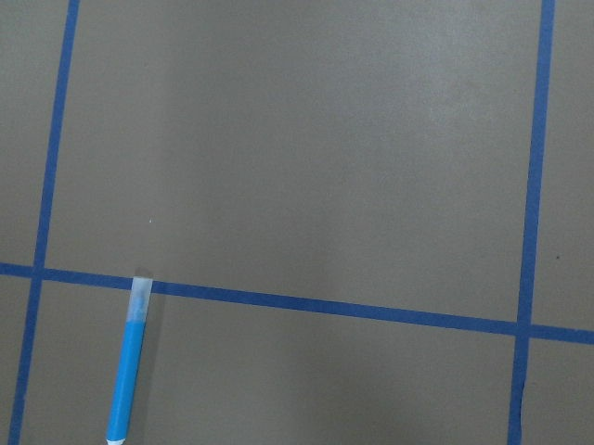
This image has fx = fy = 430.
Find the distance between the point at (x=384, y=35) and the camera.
Depth: 34.9 cm.
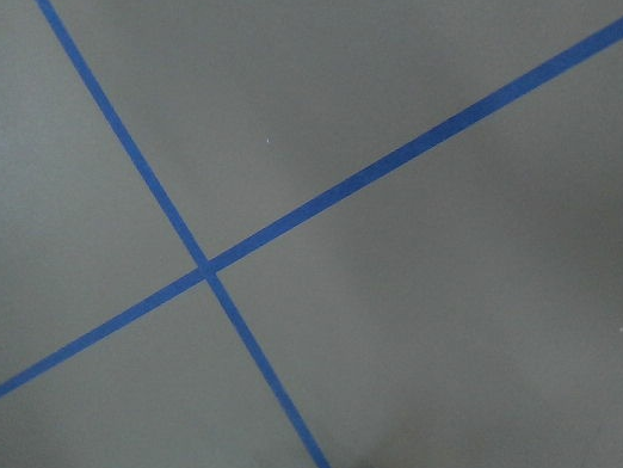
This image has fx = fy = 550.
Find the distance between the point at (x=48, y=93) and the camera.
Depth: 41.5 cm.
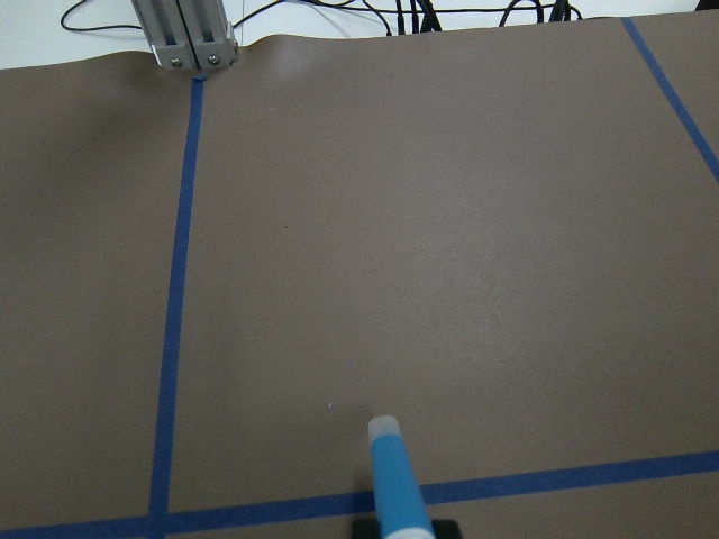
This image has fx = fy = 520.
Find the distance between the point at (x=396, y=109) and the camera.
Depth: 43.3 cm.
